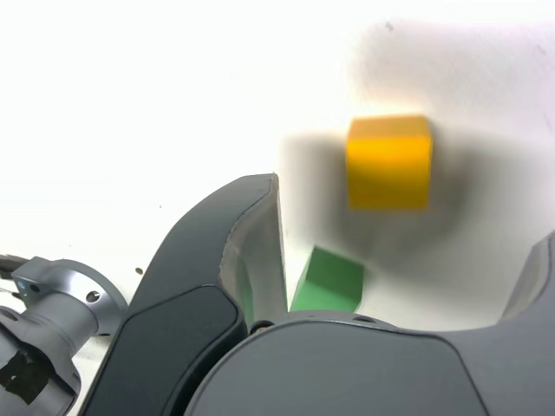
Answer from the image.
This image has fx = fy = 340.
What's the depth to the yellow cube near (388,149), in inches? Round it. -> 7 inches
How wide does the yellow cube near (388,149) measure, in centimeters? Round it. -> 4 centimeters
